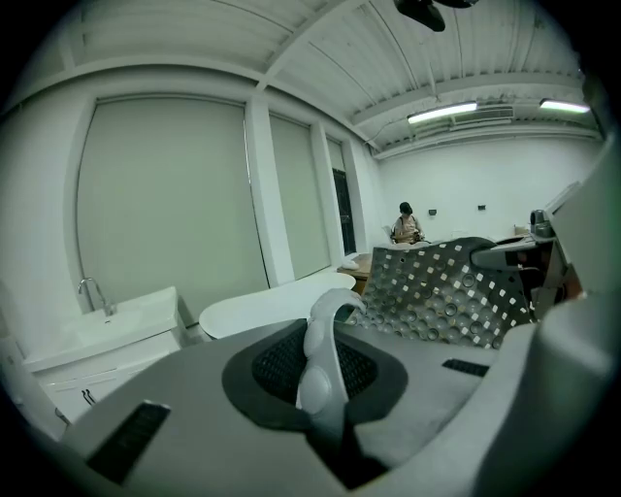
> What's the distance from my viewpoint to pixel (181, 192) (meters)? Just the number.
0.905
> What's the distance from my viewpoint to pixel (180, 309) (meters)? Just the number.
0.902
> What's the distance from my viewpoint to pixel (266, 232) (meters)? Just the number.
1.328
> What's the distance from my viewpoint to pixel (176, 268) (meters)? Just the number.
0.899
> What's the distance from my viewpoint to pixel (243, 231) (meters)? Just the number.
1.302
